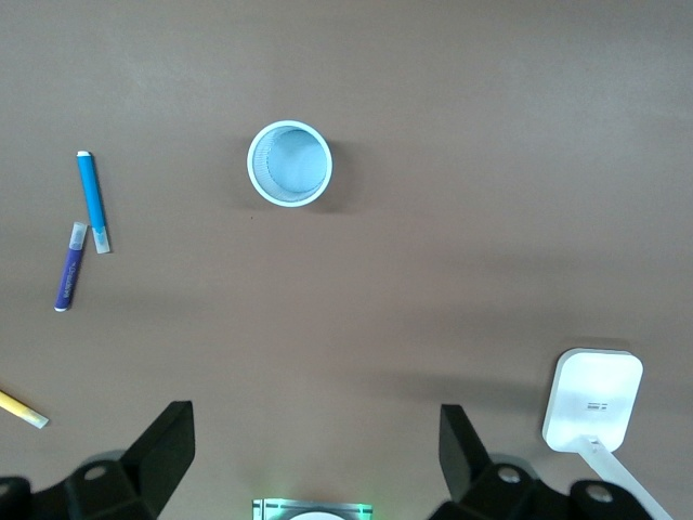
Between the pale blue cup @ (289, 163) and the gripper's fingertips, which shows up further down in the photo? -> In the photo, the gripper's fingertips appear further down.
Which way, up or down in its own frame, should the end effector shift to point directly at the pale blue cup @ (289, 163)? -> In the gripper's own frame, pointing straight at the pale blue cup @ (289, 163) requires the gripper to move up.
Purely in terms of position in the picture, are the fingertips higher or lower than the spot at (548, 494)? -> In the picture, the fingertips appear higher than the spot at (548, 494).
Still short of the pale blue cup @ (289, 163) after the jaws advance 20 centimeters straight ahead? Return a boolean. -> true
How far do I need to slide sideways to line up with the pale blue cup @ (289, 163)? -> I need to move sideways to line up with the pale blue cup @ (289, 163), and the move is 61 millimeters to the left.
